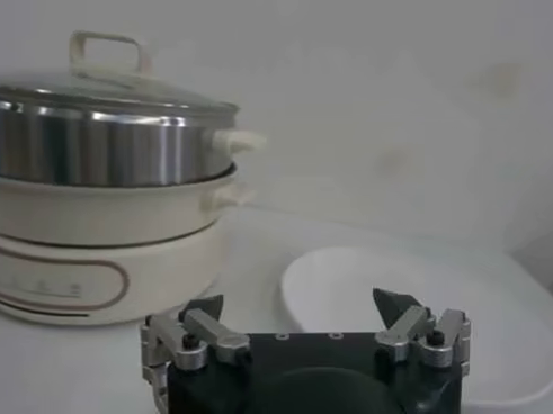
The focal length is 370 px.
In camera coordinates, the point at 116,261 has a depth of 0.351m.
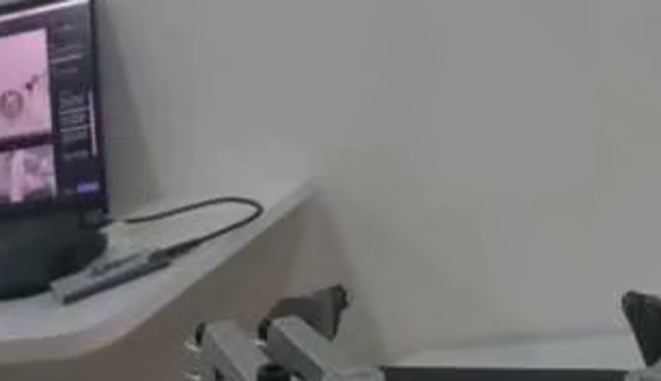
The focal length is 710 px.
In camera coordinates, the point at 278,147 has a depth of 0.826m.
